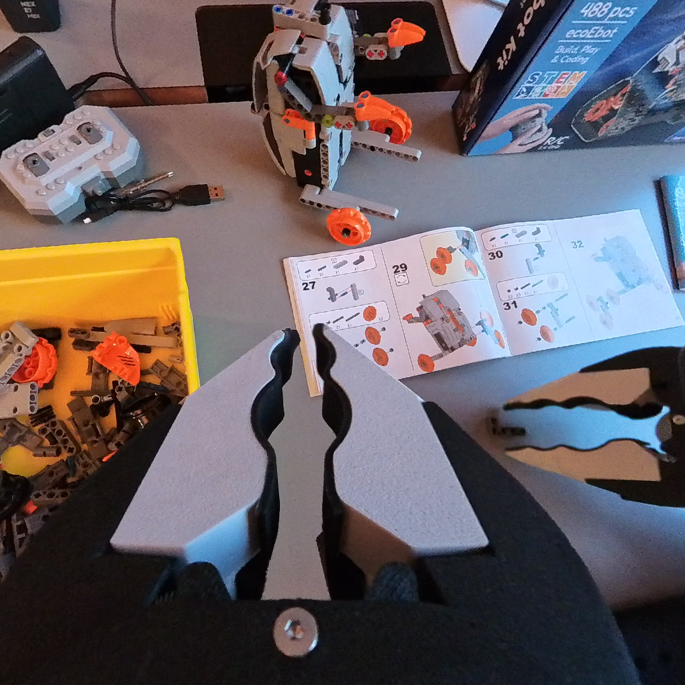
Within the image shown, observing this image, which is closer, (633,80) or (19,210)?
(19,210)

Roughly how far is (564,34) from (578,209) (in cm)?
16.4

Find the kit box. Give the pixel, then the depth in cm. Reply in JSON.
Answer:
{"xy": [615, 34], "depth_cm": 30.6}

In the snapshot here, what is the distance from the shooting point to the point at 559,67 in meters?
0.325

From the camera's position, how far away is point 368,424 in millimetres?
89

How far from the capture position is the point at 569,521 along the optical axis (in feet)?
1.081

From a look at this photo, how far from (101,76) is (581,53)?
0.397m

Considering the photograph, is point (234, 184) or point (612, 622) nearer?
point (612, 622)

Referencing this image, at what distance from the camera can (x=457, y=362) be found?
0.334m

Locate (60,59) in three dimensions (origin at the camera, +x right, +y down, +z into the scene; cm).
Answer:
(-26.6, -26.3, 35.2)

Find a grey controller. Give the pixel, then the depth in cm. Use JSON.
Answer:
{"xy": [69, 162], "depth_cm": 28.8}

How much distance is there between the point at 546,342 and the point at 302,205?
25.3cm

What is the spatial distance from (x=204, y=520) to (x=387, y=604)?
3.4 cm

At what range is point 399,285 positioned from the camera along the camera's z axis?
34.9 cm

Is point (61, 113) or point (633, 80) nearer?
point (61, 113)

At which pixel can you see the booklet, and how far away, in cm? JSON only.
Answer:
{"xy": [493, 295], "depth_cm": 37.1}

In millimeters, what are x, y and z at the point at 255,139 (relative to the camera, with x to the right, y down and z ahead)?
(-86, -189, 368)

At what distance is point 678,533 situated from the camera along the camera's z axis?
345 millimetres

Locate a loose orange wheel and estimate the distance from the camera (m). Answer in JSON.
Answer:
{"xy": [347, 228], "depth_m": 0.339}

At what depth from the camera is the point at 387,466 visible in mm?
78

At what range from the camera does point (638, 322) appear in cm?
39.3
